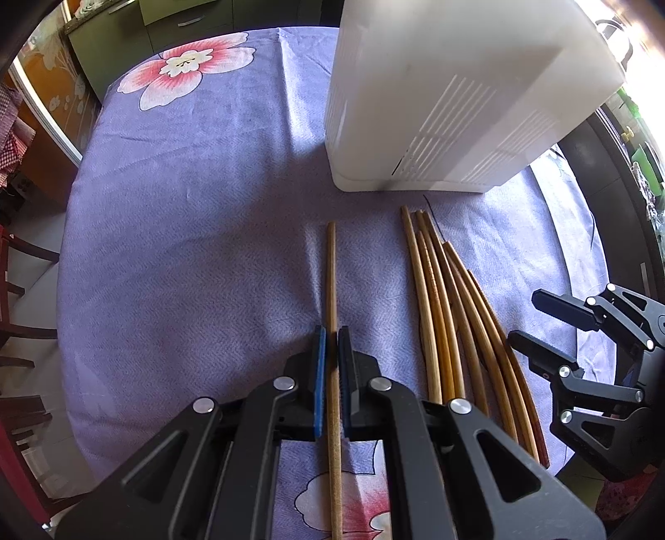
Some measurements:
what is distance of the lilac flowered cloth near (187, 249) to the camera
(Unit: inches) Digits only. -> 5.0
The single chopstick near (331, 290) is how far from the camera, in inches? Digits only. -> 5.2
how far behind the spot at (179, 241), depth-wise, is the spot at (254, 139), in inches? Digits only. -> 0.9
